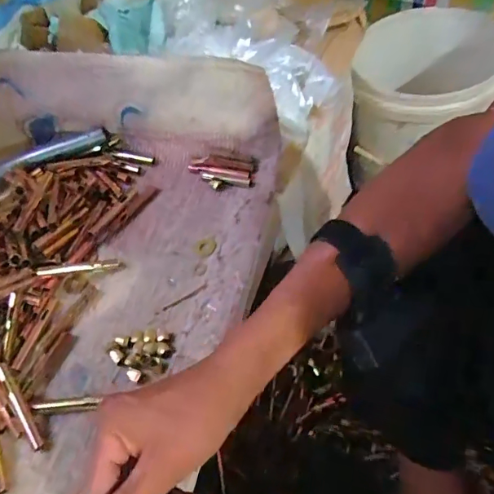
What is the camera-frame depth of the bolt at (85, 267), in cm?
49.7
